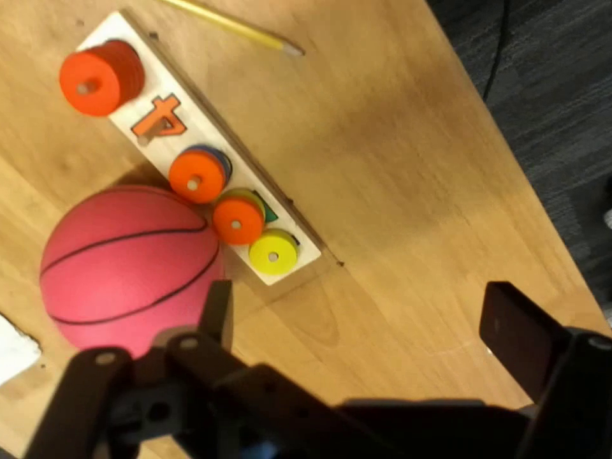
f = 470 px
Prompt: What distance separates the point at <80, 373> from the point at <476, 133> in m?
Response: 0.290 metres.

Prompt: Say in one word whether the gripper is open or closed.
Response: Open

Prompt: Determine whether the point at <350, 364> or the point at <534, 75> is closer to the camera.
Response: The point at <350, 364>.

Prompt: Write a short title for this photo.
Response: Ball and peg toy on table

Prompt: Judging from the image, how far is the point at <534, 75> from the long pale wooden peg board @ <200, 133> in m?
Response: 1.156 metres.

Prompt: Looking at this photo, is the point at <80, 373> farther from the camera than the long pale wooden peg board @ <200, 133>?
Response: No.

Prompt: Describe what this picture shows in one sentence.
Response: A pink ball with black lines, a wooden peg toy with colourful discs and a yellow pencil rest on a wooden table, with black gripper fingers at the bottom of the view.

